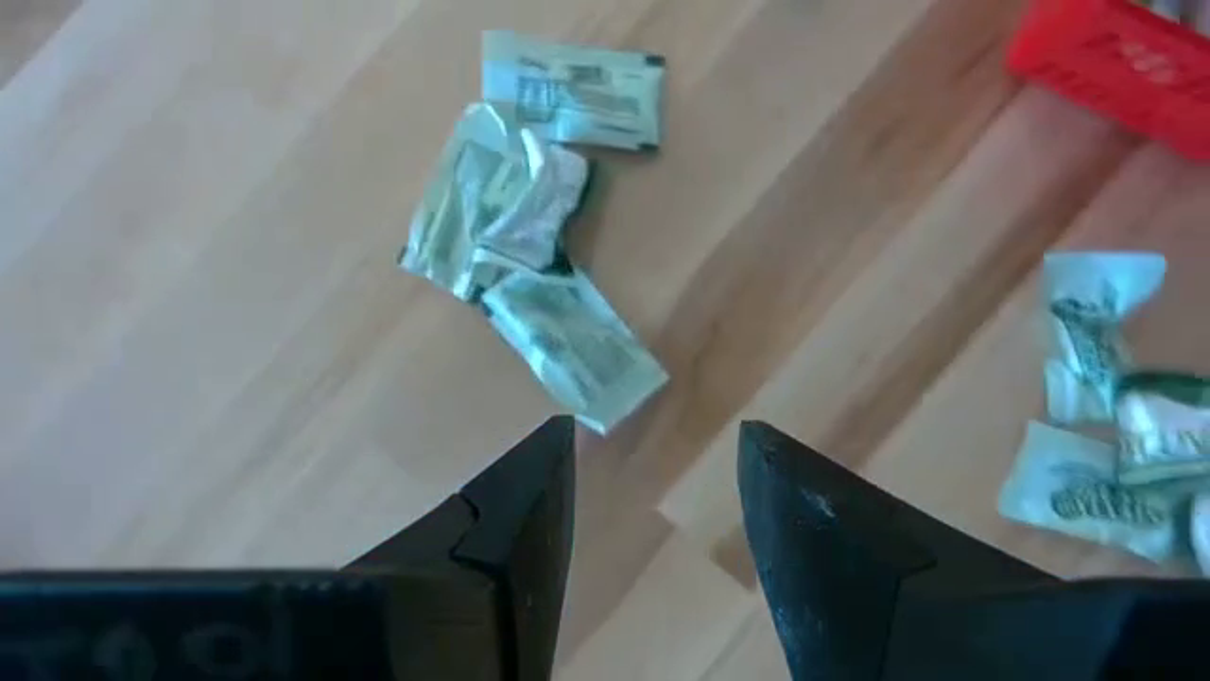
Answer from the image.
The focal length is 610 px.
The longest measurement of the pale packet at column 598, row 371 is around 0.061 meters.
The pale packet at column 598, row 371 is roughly 0.035 meters across.
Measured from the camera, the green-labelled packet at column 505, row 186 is 0.210 meters away.
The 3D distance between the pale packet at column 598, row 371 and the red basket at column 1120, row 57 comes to 0.181 meters.
